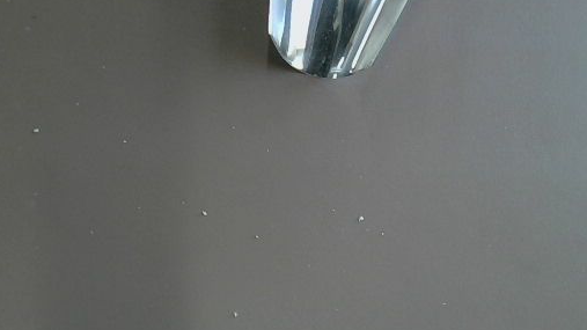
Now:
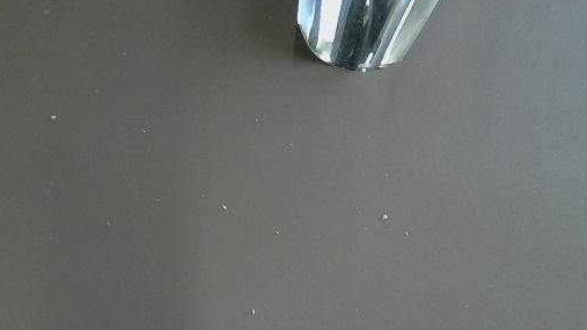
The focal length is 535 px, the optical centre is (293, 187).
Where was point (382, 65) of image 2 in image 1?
[353, 71]
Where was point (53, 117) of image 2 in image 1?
[36, 130]
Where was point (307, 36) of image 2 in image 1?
[278, 44]
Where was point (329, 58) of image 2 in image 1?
[301, 65]
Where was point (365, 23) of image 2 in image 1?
[335, 31]
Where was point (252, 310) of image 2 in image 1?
[234, 313]
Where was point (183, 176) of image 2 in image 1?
[163, 184]
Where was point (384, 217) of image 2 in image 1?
[361, 218]
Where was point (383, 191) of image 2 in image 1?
[359, 193]
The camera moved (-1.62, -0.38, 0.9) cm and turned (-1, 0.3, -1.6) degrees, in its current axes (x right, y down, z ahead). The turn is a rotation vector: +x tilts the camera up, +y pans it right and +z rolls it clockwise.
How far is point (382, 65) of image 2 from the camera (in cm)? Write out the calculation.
Same point in image 1: (353, 71)
Lens distortion: small
Corrected for the turn = (353, 71) rotated by (1, -0.3, 1.6) degrees = (354, 63)
Disparity in x = 354 - 382 = -28 px
Pixels from centre = 354 - 293 = 61 px
Depth = (focal length * move right - pixels from centre * move ahead) / disparity = (535 * (-1.62) - 61 * 0.9) / (-28) = (-866.7 - 54.9) / (-28) = -921.6 / (-28) = 32.9 cm
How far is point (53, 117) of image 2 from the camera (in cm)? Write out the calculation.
Same point in image 1: (36, 130)
Lens distortion: small
Corrected for the turn = (36, 130) rotated by (1, -0.3, 1.6) degrees = (34, 113)
Disparity in x = 34 - 53 = -19 px
Pixels from centre = 34 - 293 = -259 px
Depth = (focal length * move right - pixels from centre * move ahead) / disparity = (535 * (-1.62) - (-259) * 0.9) / (-19) = (-866.7 - (-233.1)) / (-19) = -633.6 / (-19) = 33.3 cm
